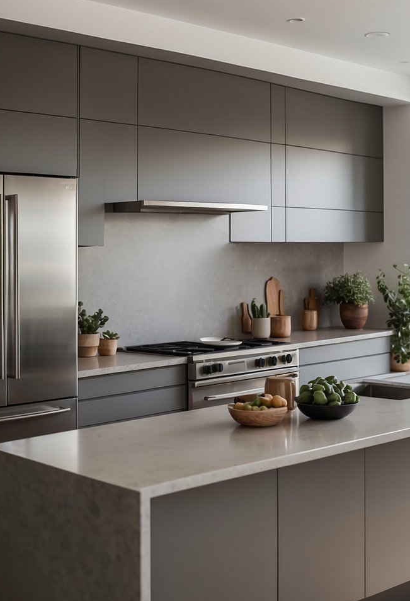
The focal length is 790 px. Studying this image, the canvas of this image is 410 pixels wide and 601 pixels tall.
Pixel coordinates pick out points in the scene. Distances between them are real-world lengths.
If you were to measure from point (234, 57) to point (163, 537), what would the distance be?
3.39 meters

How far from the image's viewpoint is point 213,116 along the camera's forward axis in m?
5.03

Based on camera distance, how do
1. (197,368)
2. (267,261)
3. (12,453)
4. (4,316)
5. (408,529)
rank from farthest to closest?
(267,261) > (197,368) > (4,316) > (408,529) > (12,453)

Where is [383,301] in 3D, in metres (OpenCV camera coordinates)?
(1.45, 0.01, 6.41)

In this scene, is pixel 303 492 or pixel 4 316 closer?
pixel 303 492

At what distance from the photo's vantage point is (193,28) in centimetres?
466

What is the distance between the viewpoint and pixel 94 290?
195 inches

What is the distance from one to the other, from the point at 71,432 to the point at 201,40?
2.79 metres

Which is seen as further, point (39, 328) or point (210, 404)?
point (210, 404)

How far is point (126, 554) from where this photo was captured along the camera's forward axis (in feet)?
6.95

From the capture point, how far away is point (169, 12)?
175 inches

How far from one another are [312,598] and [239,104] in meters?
3.36

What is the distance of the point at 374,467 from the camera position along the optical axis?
9.85 feet

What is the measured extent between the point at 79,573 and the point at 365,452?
3.97 ft

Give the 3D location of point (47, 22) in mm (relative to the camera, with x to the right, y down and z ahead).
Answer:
(-789, -1393, 3970)

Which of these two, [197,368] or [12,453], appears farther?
[197,368]

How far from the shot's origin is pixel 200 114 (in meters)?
4.95

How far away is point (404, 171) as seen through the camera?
630 cm

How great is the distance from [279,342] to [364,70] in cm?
214

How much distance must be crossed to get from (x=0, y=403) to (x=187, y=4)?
7.61 ft

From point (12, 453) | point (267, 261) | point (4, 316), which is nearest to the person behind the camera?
point (12, 453)

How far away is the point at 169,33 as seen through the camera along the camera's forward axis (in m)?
4.54

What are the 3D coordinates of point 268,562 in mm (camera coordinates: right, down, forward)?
(210, 865, 2619)
